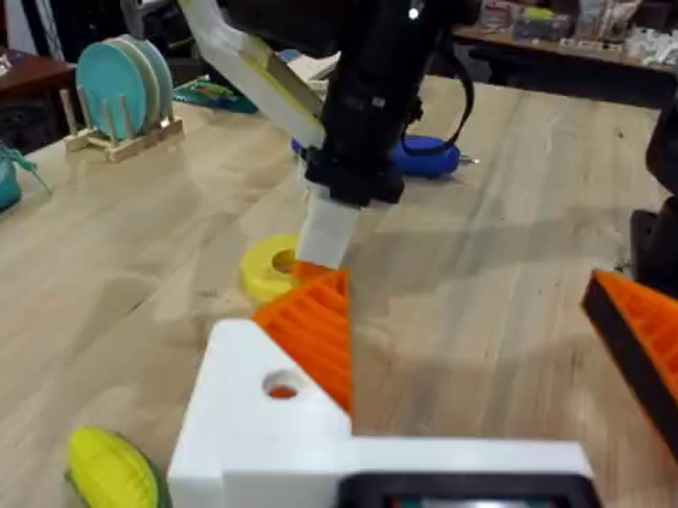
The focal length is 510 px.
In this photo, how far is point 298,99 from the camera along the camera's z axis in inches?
12.78

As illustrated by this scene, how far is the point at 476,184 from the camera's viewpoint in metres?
0.615

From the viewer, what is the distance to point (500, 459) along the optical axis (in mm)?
102

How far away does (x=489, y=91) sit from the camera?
90.1cm

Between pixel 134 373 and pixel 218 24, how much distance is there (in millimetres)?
241

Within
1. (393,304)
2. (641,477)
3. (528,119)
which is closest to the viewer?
(641,477)

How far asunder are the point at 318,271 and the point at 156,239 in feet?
0.711

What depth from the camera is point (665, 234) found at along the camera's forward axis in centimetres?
41.5

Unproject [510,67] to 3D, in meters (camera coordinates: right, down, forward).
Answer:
(0.672, -0.732, 2.008)

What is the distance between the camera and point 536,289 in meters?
0.453

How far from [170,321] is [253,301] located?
68mm

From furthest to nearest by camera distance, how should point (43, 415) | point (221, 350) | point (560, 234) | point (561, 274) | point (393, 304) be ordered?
1. point (560, 234)
2. point (561, 274)
3. point (393, 304)
4. point (43, 415)
5. point (221, 350)

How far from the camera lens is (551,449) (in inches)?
4.12

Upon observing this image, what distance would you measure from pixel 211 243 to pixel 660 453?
1.313 ft

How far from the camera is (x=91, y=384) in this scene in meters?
0.361

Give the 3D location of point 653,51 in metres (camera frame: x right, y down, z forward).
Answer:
(1.068, -0.688, 1.735)

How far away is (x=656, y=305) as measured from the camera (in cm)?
17.9

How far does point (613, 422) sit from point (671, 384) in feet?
0.720

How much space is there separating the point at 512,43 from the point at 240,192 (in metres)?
1.754

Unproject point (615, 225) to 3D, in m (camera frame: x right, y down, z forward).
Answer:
(0.293, -0.031, 0.541)

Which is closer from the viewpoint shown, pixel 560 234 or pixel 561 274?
pixel 561 274

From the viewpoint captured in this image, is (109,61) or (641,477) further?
(109,61)

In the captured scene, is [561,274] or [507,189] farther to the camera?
[507,189]
